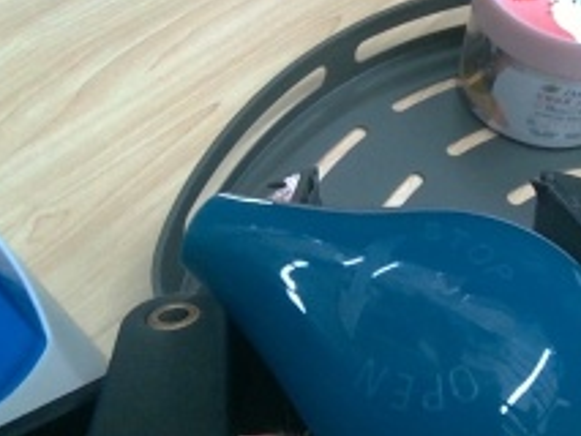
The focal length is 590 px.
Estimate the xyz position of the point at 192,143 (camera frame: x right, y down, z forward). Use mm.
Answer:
(-48, -38, 308)

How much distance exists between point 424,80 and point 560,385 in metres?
0.277

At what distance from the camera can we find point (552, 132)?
278mm

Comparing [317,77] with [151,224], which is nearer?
[151,224]

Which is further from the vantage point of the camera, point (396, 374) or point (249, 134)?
point (249, 134)

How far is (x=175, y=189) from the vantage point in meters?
0.292

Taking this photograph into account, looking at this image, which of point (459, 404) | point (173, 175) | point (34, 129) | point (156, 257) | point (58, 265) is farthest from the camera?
point (34, 129)

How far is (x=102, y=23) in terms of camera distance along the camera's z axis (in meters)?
0.364

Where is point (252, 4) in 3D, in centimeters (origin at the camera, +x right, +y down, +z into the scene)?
(-2.3, -13.2, 36.8)

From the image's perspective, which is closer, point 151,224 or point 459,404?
point 459,404

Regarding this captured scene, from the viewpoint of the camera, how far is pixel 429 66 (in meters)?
0.327

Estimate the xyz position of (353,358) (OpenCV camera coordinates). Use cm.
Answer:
(0.8, 1.7, 7.1)

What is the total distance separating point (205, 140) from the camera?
1.012ft

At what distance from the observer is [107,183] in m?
0.297

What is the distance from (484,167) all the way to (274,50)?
140mm

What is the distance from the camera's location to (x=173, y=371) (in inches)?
2.62

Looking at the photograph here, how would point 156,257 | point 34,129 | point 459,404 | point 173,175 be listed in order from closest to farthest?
point 459,404
point 156,257
point 173,175
point 34,129

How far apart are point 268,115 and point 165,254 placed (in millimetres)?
103

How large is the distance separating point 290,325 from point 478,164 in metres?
0.236

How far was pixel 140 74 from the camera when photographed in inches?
13.30

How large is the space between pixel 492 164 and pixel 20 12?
0.953ft

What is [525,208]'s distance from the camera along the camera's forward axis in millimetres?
272

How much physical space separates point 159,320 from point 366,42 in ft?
0.940
